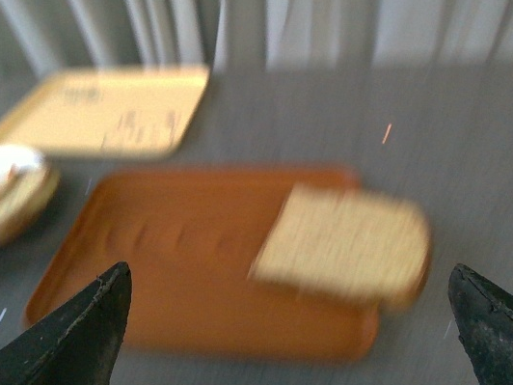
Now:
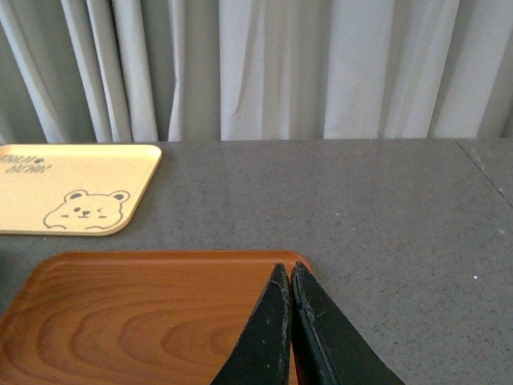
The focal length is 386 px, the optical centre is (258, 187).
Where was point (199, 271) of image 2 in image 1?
[248, 186]
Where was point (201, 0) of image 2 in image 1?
out of view
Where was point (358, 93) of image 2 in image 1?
[414, 3]
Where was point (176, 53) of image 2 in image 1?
out of view
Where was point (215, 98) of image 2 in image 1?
[260, 19]
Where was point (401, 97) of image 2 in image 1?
[463, 6]
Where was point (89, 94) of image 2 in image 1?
[134, 21]
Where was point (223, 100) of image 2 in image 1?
[268, 20]
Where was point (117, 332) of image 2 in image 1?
[174, 238]
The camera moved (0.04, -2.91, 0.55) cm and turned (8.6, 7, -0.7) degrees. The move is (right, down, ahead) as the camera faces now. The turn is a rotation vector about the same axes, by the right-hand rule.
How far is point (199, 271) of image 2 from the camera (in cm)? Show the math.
In image 1: (248, 186)
Lens distortion: small
Without the rotation = (248, 186) rotated by (-8.6, -7, 0.7) degrees = (200, 244)
Shift in y = 244 − 271 = -27 px
Pixels from centre = 244 − 187 = 57 px
Depth = (focal length × move down − pixels from centre × move ahead) / shift = (386 × (-2.91) − 57 × 0.55) / (-27) = (-1123.26 − 31.35) / (-27) = -1154.61 / (-27) = 42.8 cm
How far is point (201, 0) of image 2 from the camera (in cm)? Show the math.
In image 1: out of view, so can't triangulate
Estimated depth ≈ 57.1 cm
